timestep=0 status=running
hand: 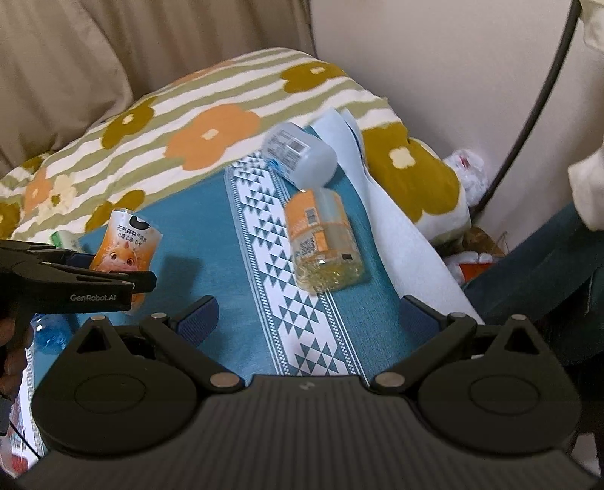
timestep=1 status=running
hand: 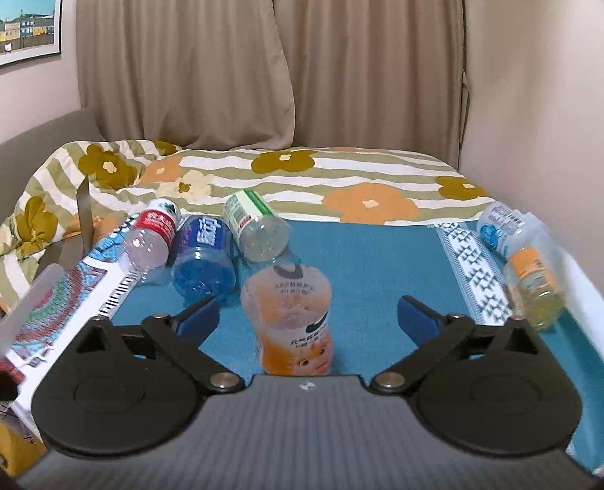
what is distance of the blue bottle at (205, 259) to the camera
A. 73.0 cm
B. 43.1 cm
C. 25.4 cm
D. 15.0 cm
C
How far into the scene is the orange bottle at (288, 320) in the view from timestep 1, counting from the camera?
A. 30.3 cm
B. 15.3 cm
B
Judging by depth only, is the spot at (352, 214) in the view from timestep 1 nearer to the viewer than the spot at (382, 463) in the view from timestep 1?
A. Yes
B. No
B
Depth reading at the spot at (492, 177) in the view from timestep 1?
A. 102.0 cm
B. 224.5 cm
A
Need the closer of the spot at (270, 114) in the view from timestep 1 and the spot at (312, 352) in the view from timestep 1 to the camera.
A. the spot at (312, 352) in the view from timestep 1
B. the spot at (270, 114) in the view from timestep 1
A
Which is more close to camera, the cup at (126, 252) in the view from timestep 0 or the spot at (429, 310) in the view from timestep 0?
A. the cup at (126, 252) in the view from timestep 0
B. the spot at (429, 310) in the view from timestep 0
B
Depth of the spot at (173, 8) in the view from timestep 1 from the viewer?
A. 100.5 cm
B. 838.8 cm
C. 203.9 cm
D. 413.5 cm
A
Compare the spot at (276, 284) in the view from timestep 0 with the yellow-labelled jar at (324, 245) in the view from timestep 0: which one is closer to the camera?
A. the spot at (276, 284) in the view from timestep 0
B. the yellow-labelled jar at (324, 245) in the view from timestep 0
B
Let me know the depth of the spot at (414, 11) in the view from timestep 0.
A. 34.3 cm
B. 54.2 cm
B
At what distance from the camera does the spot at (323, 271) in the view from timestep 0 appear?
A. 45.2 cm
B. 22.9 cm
B
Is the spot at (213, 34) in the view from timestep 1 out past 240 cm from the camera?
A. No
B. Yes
A
